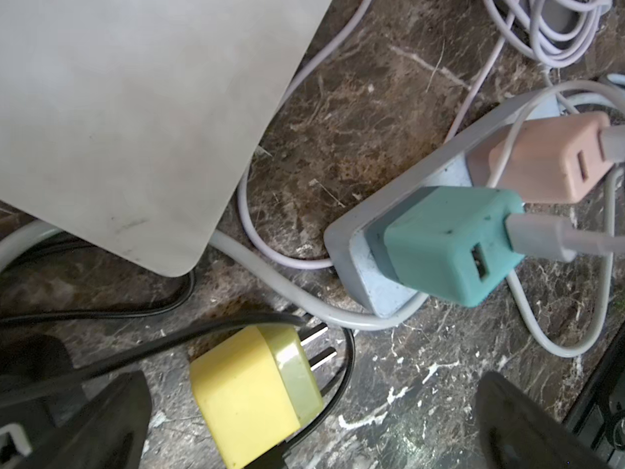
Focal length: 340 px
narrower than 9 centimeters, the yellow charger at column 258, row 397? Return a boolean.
true
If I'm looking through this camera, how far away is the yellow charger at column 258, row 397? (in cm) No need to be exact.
13
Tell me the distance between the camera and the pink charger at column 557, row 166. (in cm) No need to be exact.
14
